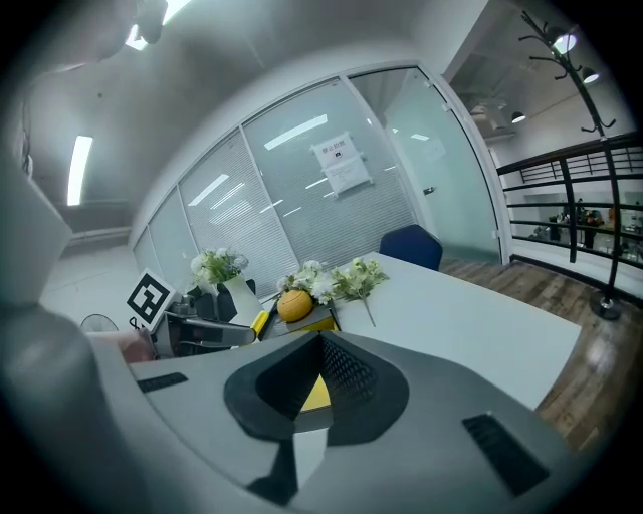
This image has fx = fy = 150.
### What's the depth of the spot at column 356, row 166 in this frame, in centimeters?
The spot at column 356, row 166 sits about 112.0 cm away.

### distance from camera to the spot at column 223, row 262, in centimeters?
Close to 42.4 cm.

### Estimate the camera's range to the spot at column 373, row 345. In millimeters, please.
Approximately 78 mm.

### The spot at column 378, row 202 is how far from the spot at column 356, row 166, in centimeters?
~34.9 cm

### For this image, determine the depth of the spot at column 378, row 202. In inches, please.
Estimated at 45.8 in.

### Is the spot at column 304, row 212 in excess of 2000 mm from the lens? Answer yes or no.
no

